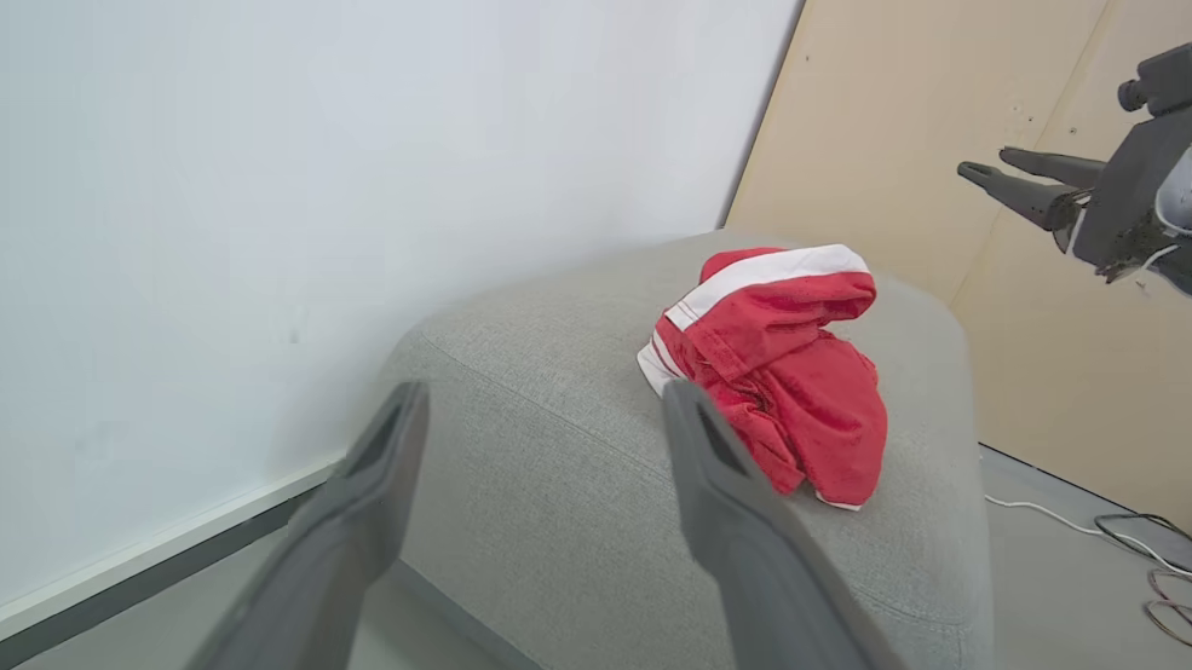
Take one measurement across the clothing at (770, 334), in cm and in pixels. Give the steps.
True size: about 17.9 cm
Opposite edges: (699, 277), (886, 429)
Size in the image = sqrt((886 - 699)^2 + (429 - 277)^2) = 241 px
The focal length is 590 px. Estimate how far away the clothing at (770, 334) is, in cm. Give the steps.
Depth = focal length * true size / size in the image = 590 * 17.9 / 241 = 43.8 cm
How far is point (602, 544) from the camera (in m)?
0.45
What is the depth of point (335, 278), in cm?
60.8
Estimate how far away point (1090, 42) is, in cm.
107.4
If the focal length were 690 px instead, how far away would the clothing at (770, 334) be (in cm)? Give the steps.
Depth = focal length * true size / size in the image = 690 * 17.9 / 241 = 51.2 cm
